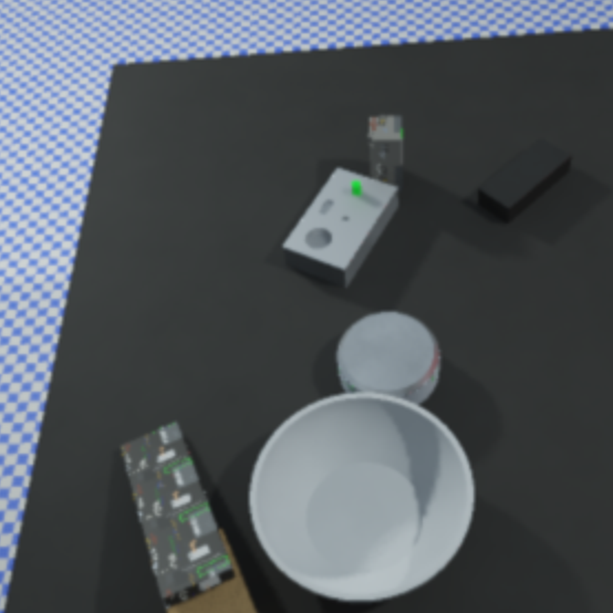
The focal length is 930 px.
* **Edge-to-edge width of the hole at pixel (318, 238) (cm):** 2.6
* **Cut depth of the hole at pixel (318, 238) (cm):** 1.0
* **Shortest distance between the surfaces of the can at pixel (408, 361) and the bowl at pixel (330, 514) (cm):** 1.4
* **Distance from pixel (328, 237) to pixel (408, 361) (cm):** 16.8
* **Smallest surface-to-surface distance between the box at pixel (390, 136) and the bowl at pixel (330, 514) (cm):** 26.1
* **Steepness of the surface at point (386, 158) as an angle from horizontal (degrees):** 90
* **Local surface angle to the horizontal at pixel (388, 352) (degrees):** 0
